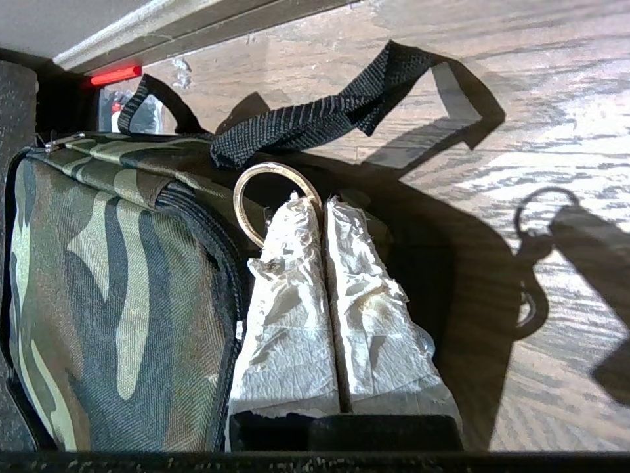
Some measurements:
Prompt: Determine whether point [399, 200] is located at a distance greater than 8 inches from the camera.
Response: yes

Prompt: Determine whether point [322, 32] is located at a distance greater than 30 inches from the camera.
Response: no

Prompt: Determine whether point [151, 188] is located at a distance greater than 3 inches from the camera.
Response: yes

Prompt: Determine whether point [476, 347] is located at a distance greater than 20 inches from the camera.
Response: no

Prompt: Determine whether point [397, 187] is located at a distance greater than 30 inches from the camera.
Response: no

